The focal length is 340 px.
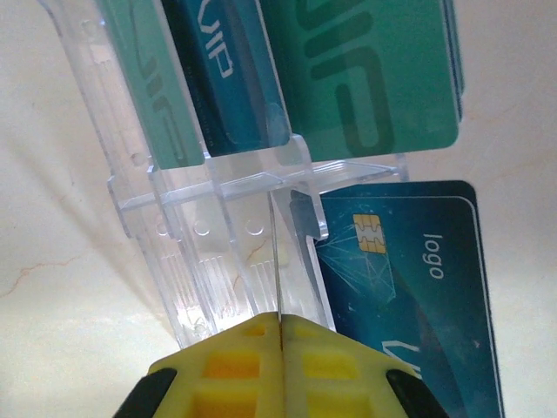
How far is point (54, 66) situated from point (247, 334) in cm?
15.4

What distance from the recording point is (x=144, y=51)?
0.112 m

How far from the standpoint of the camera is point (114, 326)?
0.616ft

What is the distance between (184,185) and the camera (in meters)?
0.172

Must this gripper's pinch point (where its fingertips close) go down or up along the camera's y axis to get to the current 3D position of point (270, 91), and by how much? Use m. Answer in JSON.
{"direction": "up", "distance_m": 0.062}

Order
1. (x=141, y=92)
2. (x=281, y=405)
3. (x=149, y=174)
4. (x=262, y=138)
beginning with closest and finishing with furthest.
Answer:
1. (x=281, y=405)
2. (x=262, y=138)
3. (x=141, y=92)
4. (x=149, y=174)

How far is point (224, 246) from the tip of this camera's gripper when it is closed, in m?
0.086

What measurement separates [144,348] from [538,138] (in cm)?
24.7

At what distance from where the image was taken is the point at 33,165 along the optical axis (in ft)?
0.540

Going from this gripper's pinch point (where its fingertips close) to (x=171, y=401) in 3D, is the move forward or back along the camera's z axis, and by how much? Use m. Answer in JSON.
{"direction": "back", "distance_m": 0.039}

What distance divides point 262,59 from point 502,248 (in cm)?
18.7

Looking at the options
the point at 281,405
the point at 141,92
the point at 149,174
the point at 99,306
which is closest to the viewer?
the point at 281,405

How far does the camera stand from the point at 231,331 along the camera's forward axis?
0.080 m

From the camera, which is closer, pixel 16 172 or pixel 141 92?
pixel 141 92

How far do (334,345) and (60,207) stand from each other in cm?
15.8

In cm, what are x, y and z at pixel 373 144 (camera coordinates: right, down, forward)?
(2.3, -1.5, 7.9)

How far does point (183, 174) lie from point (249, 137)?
85 mm

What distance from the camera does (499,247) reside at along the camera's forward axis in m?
0.197

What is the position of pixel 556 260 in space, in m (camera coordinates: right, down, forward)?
(0.167, 0.031, 0.202)

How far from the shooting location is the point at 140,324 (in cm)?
18.8

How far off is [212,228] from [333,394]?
0.397 feet

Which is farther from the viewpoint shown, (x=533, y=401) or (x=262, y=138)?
(x=533, y=401)

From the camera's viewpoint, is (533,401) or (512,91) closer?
(512,91)

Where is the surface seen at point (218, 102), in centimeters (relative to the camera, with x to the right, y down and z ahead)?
(-1.7, -3.2, 10.1)

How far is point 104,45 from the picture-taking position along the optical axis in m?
0.154

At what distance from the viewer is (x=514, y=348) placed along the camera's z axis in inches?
8.43

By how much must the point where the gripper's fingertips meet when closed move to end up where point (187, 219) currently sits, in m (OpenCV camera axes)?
(-0.047, -0.028, 0.081)
